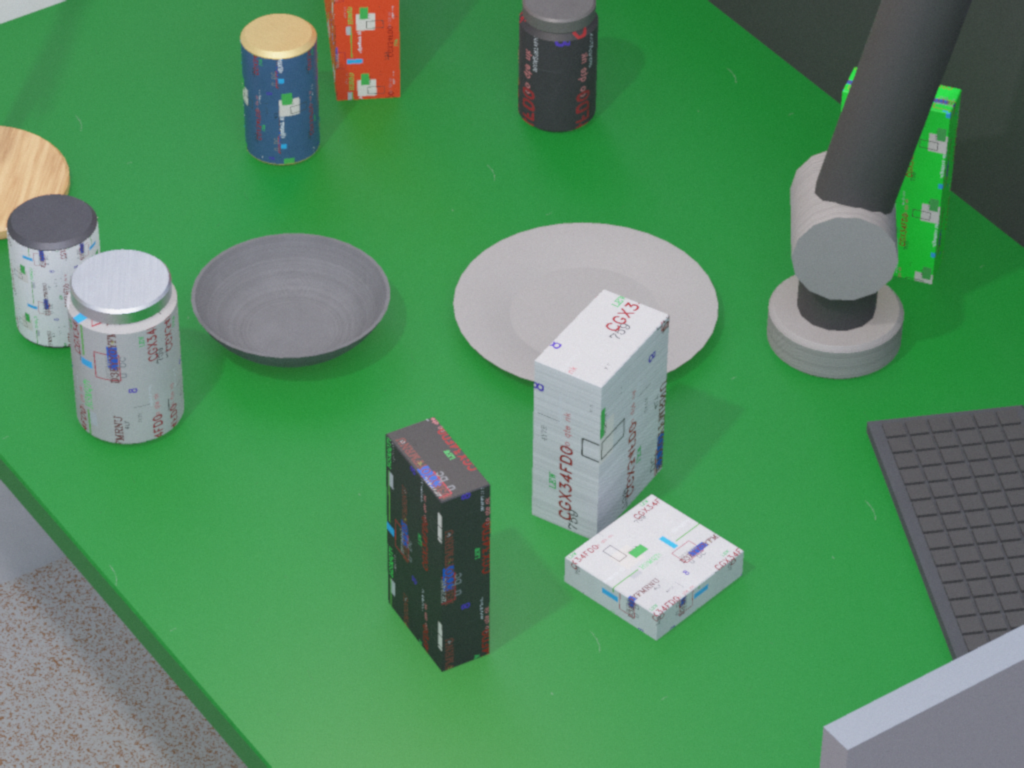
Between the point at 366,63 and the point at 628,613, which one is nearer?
the point at 628,613

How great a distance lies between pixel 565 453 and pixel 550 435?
1.8 cm

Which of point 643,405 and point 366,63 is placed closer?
point 643,405

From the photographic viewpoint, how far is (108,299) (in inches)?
109.60

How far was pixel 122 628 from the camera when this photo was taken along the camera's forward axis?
144.87 inches

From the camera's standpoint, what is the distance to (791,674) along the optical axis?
2672mm

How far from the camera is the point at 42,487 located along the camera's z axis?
2.824 meters

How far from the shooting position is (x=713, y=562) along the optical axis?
2.726 meters

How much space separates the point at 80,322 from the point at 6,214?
0.311 m

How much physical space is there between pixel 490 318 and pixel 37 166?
44.6 cm

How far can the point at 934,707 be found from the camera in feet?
6.114

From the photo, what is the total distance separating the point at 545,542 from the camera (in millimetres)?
2781

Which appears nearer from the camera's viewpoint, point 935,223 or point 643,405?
point 643,405

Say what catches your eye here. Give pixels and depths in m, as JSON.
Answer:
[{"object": "box", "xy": [653, 566], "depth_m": 2.722}]

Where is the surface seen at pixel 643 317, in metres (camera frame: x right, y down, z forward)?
(0.101, -0.051, 2.742)

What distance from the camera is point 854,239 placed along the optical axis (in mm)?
2848

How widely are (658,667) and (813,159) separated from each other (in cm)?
47.8

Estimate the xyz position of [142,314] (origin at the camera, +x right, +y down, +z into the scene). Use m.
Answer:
(-0.288, -0.054, 2.781)
